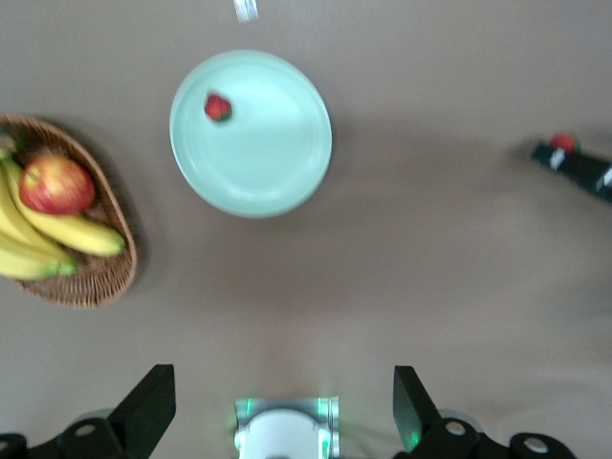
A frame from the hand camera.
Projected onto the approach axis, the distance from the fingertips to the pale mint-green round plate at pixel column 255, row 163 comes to 334mm.
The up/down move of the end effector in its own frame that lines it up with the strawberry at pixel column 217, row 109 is 183mm up.
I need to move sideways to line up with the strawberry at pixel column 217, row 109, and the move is 97mm left.
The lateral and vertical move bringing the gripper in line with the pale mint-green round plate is 60mm left and 126mm up.
